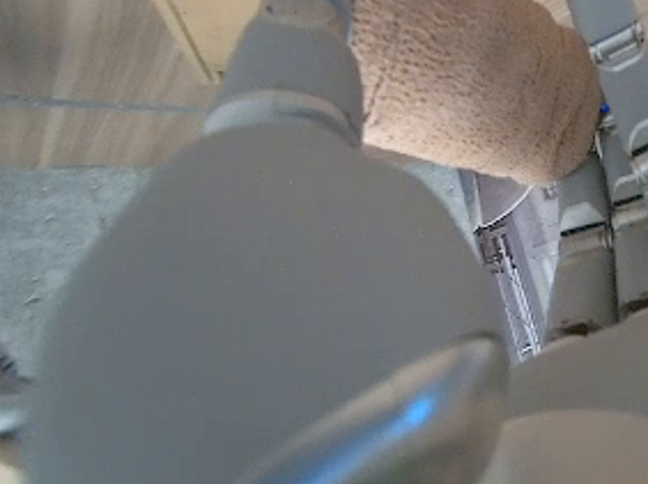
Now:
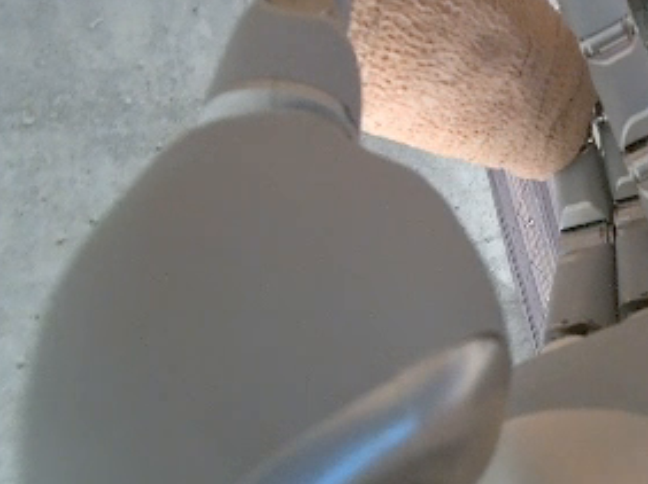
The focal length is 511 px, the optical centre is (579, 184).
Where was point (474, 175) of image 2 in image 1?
hidden
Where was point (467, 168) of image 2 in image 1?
hidden
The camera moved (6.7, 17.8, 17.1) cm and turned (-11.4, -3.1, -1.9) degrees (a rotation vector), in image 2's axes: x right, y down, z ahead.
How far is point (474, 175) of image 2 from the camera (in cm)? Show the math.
Same point in image 1: hidden, so can't triangulate
Depth by eye ≈ 89.9 cm
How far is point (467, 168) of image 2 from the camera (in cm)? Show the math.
Same point in image 1: hidden, so can't triangulate
Depth by eye ≈ 89.1 cm
